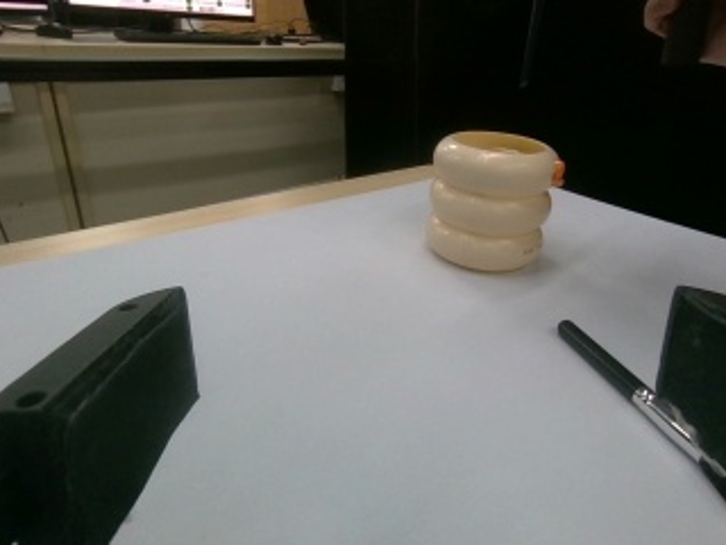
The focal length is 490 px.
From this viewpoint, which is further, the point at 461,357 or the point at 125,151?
the point at 125,151

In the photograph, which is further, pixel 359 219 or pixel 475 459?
pixel 359 219

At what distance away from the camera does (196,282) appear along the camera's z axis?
0.369m

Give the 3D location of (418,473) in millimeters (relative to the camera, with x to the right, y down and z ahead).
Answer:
(26, 92, 225)

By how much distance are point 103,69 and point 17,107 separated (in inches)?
15.60

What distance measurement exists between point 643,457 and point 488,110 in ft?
4.123

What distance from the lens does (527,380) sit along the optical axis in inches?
11.33

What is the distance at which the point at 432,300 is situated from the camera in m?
0.366

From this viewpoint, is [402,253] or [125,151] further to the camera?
[125,151]

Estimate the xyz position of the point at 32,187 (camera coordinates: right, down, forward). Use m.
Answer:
(-0.862, -0.223, 1.300)

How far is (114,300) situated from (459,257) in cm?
26.1

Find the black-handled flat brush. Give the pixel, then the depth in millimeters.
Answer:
[631, 393], 274 millimeters

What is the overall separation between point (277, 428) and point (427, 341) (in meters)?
0.116

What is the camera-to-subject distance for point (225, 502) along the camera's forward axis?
0.679ft

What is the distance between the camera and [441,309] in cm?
35.4

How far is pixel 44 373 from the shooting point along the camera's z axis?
6.4cm

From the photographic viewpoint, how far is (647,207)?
103.8 cm

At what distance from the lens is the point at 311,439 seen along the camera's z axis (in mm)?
240
